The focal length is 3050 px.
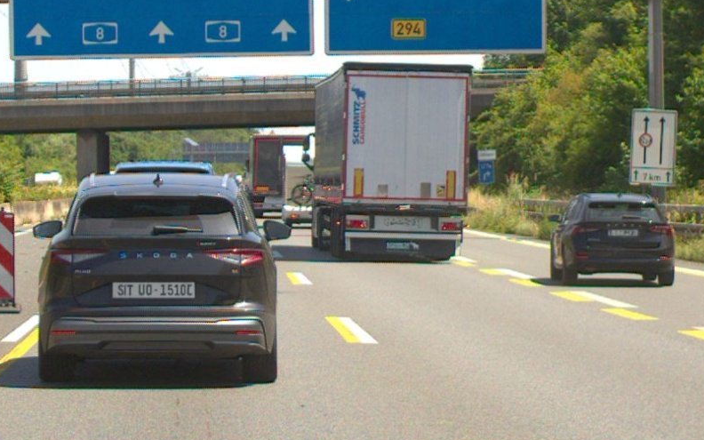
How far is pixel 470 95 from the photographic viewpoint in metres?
61.1

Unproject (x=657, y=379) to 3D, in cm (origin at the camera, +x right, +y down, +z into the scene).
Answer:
(239, 124, 2401)

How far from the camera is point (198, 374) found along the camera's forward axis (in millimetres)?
24004

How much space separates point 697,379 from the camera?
2414cm

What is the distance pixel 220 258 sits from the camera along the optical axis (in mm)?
22012

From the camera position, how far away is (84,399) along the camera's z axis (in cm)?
2115

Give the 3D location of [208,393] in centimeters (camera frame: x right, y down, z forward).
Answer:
(-102, 123, 2175)

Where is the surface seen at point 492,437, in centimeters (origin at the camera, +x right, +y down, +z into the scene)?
(84, 129, 1822)

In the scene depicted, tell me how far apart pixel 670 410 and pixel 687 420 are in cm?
86

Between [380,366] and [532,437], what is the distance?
7262 mm

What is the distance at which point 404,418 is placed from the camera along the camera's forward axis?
19.8 m

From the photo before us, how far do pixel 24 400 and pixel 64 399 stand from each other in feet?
1.08

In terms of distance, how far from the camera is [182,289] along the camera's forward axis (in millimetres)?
22029

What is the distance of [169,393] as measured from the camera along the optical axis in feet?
71.5

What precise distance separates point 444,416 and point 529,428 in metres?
1.05

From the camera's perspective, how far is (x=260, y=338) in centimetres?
2166

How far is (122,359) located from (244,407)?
2332 mm
